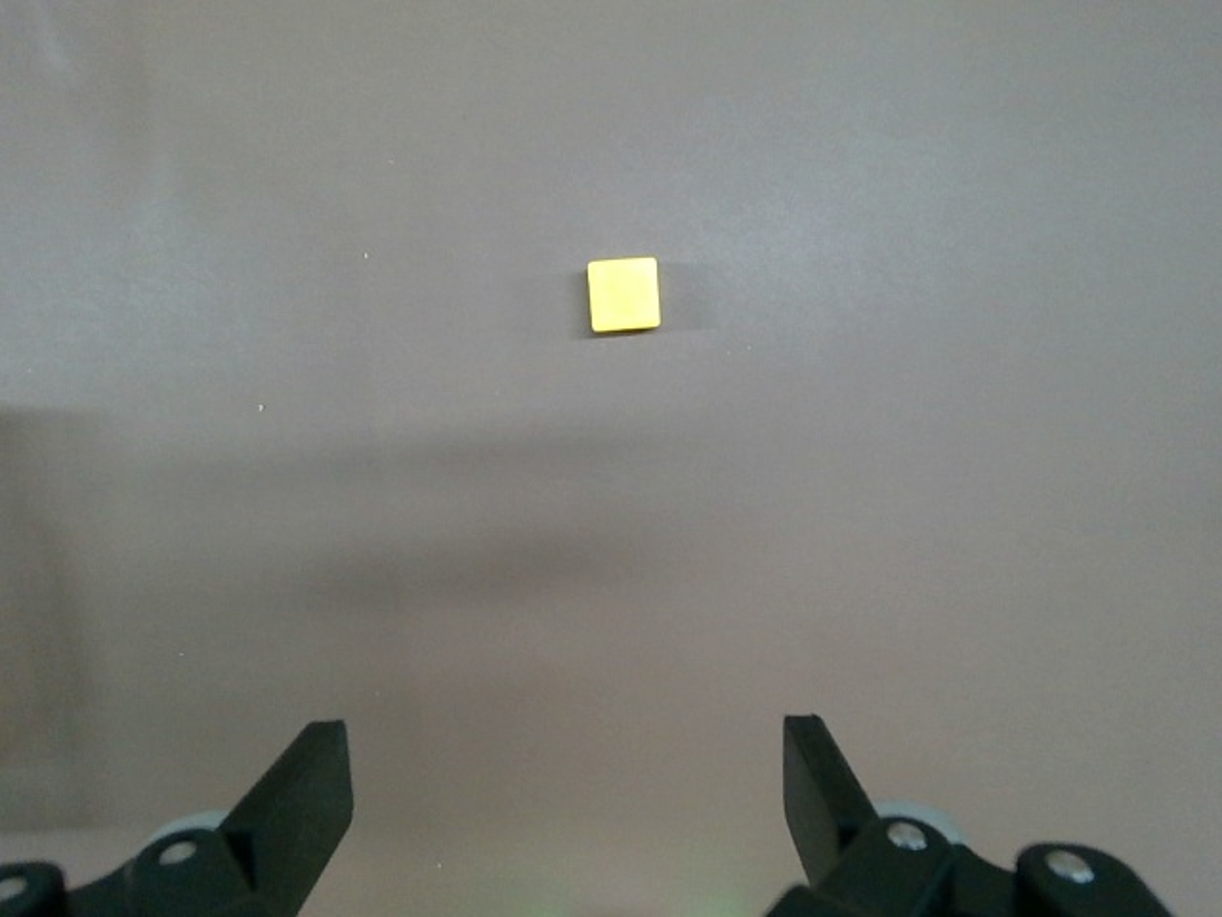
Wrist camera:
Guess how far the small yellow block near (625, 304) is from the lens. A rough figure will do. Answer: around 54 centimeters
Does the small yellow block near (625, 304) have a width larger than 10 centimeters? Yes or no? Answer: no
